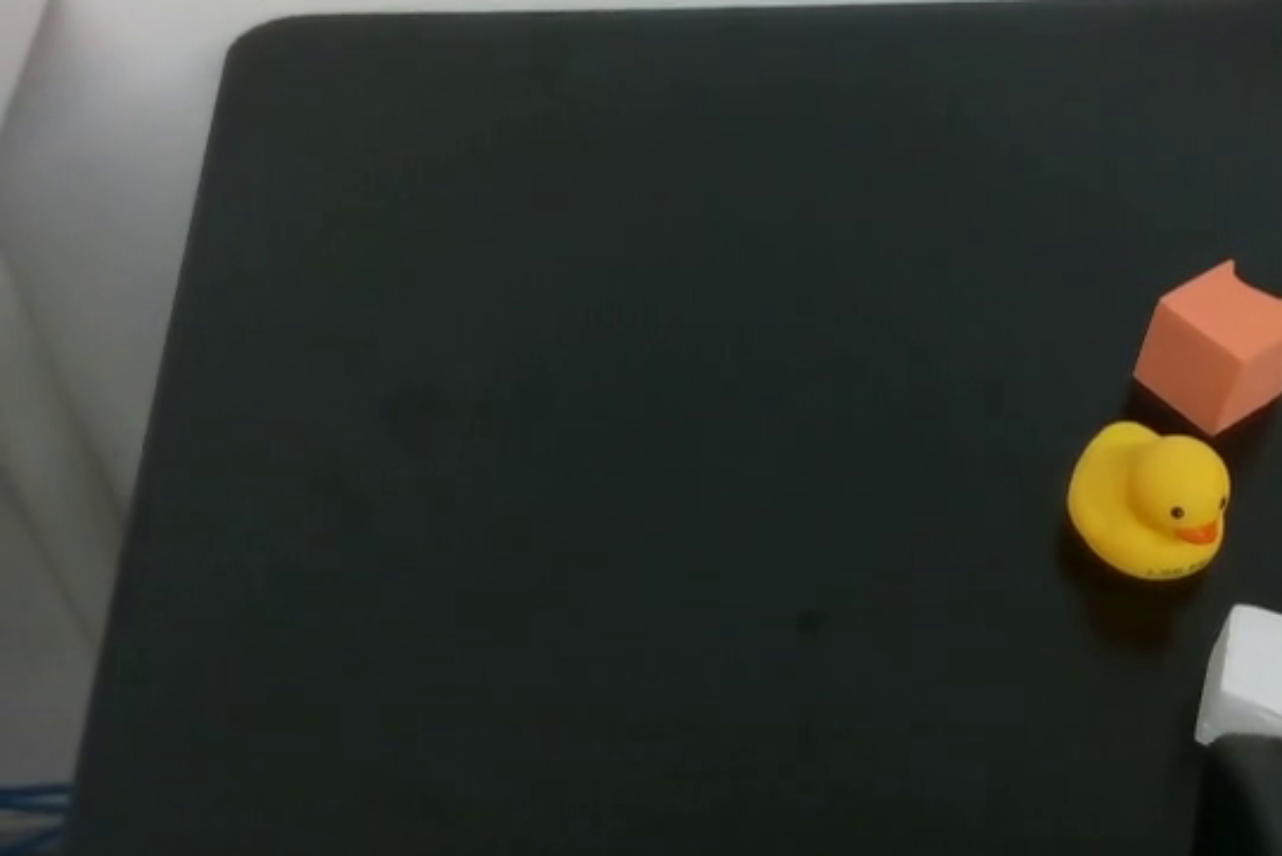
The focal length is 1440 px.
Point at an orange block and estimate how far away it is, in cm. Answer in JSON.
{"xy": [1223, 345], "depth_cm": 50.4}
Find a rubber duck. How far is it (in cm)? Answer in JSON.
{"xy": [1145, 492], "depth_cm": 46.2}
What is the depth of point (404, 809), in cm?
40.2
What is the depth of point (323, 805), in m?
0.402
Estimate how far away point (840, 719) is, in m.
0.430
